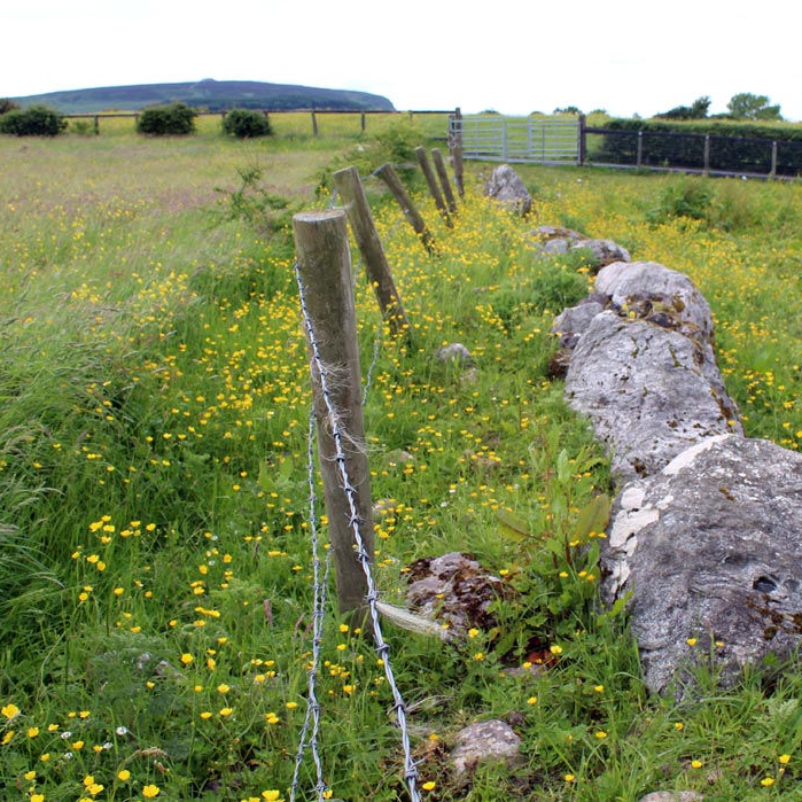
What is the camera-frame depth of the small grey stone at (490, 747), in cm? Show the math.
Edge pixels: (450, 757), (519, 736)
Real size parallel to the image plane ≈ 25.5 cm
Apparent size = √((519 - 450)² + (757 - 736)²) = 72 px
Focal length ≈ 820 px
Distance = focal length · real size / apparent size = 820 · 25.5 / 72 = 290.4 cm
